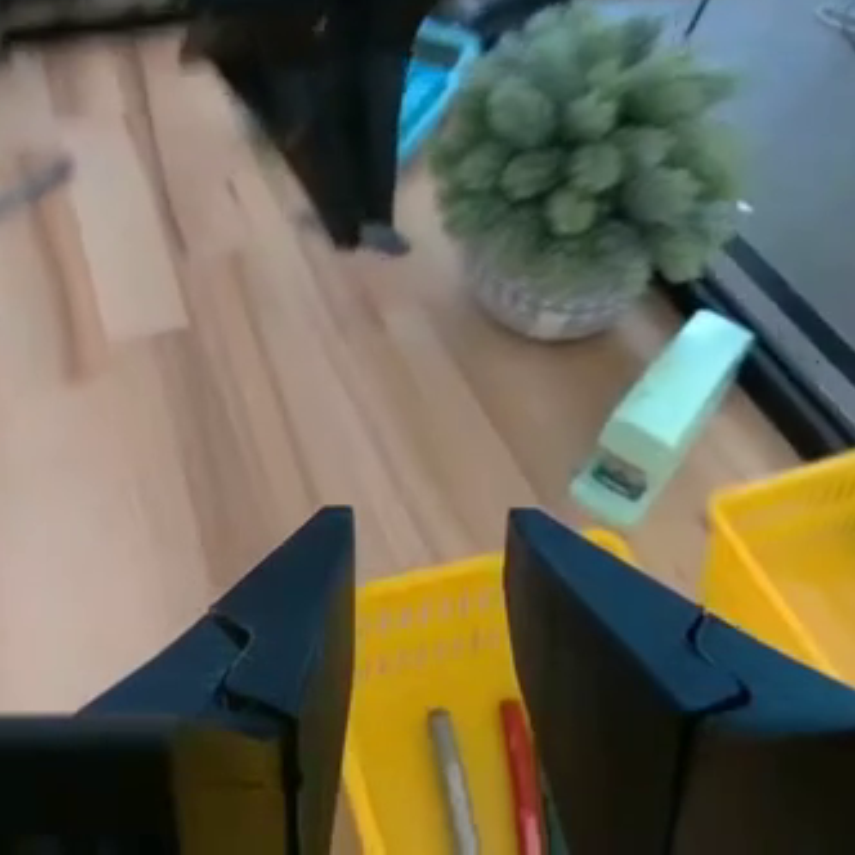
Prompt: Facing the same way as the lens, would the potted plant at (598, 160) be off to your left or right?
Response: right

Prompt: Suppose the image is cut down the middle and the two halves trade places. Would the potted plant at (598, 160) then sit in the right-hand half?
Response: no

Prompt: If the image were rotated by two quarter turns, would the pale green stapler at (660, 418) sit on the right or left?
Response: left

